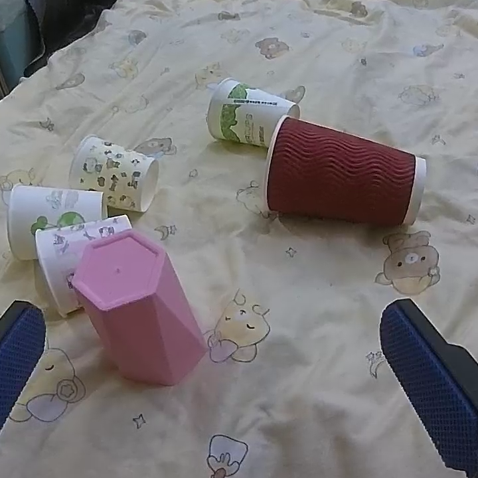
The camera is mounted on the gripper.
- The dark red ribbed cup near (326, 173): how wide? Answer in mm. Format: JSON
- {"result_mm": 70}
- Compute the depth of the pink hexagonal cup near (127, 284) in camera coordinates. Answer in mm. Format: JSON
- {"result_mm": 200}
- Find the depth of the dark red ribbed cup near (326, 173). Answer in mm. Format: JSON
- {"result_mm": 316}
